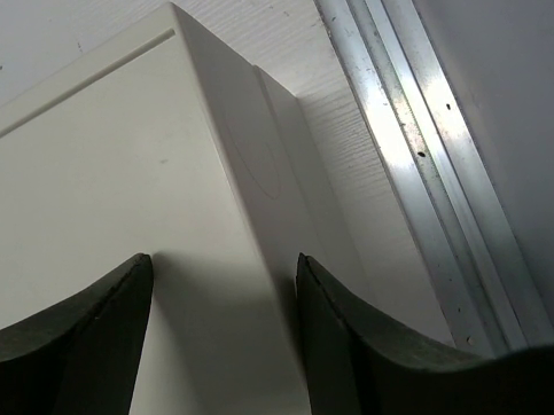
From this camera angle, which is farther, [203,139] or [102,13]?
[102,13]

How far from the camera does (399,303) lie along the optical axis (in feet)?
0.919

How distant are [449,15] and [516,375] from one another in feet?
0.916

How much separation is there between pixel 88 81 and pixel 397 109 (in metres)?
0.204

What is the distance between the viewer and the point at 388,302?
28.2cm

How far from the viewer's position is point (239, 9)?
0.984ft

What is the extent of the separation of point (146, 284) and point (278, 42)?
0.211 m

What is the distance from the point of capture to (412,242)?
27.6cm

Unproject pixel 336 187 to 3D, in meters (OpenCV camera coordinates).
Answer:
(0.037, -0.013, 0.287)

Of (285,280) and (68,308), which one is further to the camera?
(285,280)

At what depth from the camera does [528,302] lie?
27.9cm

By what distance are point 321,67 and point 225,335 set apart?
0.653 feet

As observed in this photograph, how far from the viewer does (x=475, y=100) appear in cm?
27.5

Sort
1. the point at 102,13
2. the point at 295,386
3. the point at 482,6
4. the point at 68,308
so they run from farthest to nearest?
the point at 102,13, the point at 482,6, the point at 295,386, the point at 68,308

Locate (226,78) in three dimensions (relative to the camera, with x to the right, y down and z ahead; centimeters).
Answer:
(-1.9, -4.8, 16.7)

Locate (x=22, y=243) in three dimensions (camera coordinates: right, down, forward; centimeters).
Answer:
(-9.7, 1.4, 16.3)

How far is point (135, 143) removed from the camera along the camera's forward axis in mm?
147

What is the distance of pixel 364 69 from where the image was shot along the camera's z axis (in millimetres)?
297

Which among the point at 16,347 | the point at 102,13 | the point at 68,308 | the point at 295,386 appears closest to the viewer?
the point at 16,347

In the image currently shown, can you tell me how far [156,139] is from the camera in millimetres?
145

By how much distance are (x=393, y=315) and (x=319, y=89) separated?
0.486ft

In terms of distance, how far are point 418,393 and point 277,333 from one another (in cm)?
8.9

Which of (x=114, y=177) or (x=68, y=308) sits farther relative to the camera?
(x=114, y=177)
